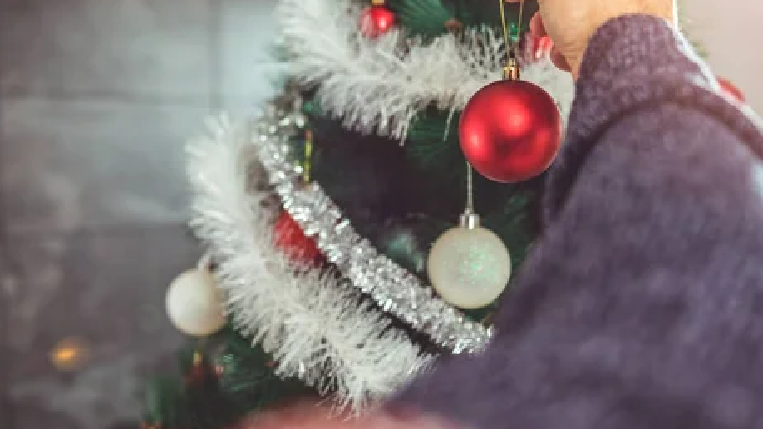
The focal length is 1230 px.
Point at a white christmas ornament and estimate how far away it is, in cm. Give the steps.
Pixel: (469, 265)
Edges: (466, 216), (472, 308)
Span in the image = sqrt((472 - 466)**2 + (308 - 216)**2) = 92 px
Physical span ~ 6.2 cm
Distance from the camera = focal length * physical span / span in the image = 1230 * 6.2 / 92 = 82.9 cm
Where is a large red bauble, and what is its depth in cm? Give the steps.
Pixel: (511, 132)
Edges: (464, 153), (559, 110)
Span in the image = sqrt((559 - 464)**2 + (153 - 110)**2) = 104 px
Physical span ~ 6.1 cm
Distance from the camera = focal length * physical span / span in the image = 1230 * 6.1 / 104 = 72.1 cm
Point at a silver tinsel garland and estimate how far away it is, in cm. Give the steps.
Pixel: (353, 245)
Edges: (253, 135), (459, 351)
Span in the image = sqrt((459 - 253)**2 + (351 - 135)**2) = 298 px
Physical span ~ 21.3 cm
Distance from the camera = focal length * physical span / span in the image = 1230 * 21.3 / 298 = 87.9 cm
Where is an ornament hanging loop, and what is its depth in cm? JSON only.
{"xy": [504, 27], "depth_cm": 77.3}
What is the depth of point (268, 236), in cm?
90.6
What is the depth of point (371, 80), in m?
0.852
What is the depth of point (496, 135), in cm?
72.2
